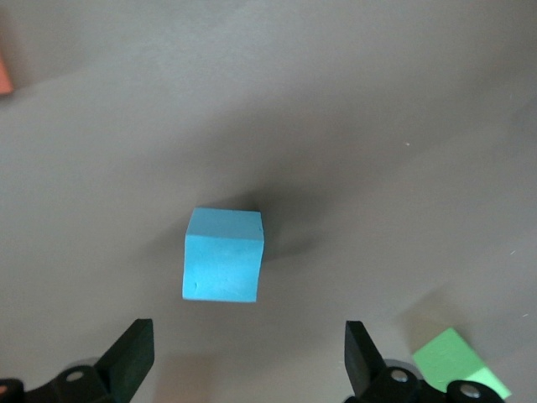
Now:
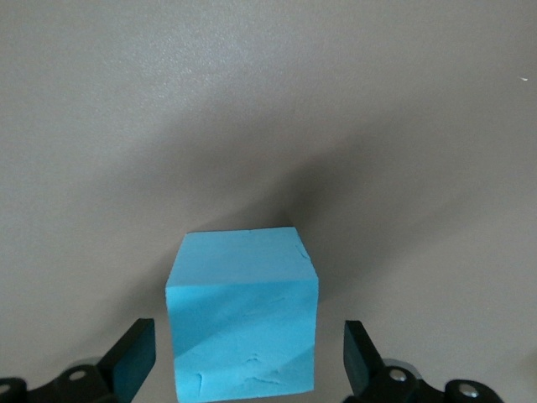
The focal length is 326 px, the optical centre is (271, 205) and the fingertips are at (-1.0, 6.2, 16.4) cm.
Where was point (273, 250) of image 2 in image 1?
[244, 224]
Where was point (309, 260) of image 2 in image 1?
[262, 231]
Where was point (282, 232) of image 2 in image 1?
[252, 214]
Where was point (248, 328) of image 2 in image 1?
[225, 262]
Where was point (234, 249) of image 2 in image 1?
[222, 220]
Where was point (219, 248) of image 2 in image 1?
[214, 218]
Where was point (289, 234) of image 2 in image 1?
[255, 216]
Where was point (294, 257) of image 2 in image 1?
[255, 229]
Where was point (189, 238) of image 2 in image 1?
[197, 210]
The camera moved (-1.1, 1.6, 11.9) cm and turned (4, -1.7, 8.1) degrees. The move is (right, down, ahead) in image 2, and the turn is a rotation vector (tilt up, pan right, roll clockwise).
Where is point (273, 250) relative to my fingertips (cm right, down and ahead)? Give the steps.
Match in image 1: (244, 224)
Lens distortion: small, but the parallax is too slight for a reliable depth
Depth by eye ≈ 15.4 cm
Right of the camera = (x - centre x) × depth / focal length = (273 - 271) × 15.4 / 326 = 0.1 cm
Down from the camera = (y - centre y) × depth / focal length = (250 - 205) × 15.4 / 326 = 2.1 cm
Offset = (right, down, depth) - fingertips = (0.1, 2.1, 15.4) - (-1.0, 6.2, 16.4) = (1.1, -4.1, -1.0) cm
Is that point where the fingertips would close? no
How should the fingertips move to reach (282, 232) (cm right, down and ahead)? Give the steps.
Match in image 1: (252, 214)
Lens distortion: small
Without the rotation = (252, 214) rotated by (-4, 1.7, -8.1) degrees = (265, 239)
Shift in x = 265 - 282 = -17 px
Pixels from centre = 265 - 271 = -6 px
Depth = (focal length × move right - pixels from centre × move ahead) / shift = (326 × (-1.1) - (-6) × 11.9) / (-17) = (-358.6 - (-71.4)) / (-17) = -287.2 / (-17) = 16.9 cm
Right of the camera = (x - centre x) × depth / focal length = (282 - 271) × 16.9 / 326 = 0.6 cm
Down from the camera = (y - centre y) × depth / focal length = (232 - 205) × 16.9 / 326 = 1.4 cm
Offset = (right, down, depth) - fingertips = (0.6, 1.4, 16.9) - (-1.0, 6.2, 16.4) = (1.6, -4.8, 0.5) cm
Is that point where the fingertips would close? no
